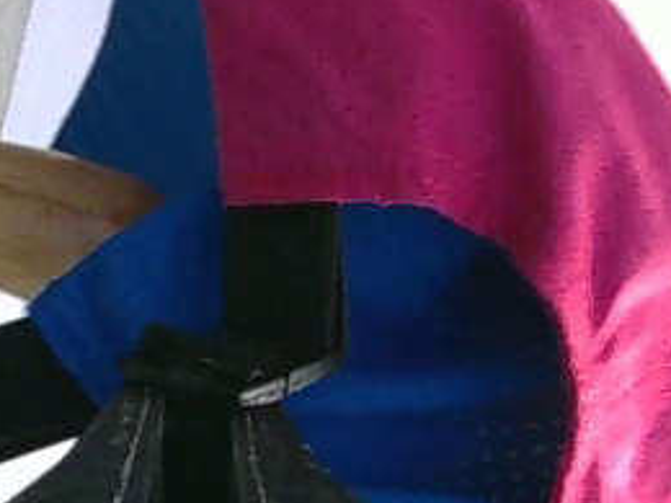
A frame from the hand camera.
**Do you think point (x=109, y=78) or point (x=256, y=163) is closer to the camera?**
point (x=256, y=163)

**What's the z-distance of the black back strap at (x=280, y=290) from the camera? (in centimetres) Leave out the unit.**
15.6

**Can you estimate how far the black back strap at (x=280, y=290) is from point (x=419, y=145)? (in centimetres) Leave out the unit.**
3.4

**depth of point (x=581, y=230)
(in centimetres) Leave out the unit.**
17.0

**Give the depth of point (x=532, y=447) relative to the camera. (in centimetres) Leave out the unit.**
18.0

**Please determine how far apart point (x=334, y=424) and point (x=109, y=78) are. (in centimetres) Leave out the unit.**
9.9

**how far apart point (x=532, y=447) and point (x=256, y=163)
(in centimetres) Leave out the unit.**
6.9

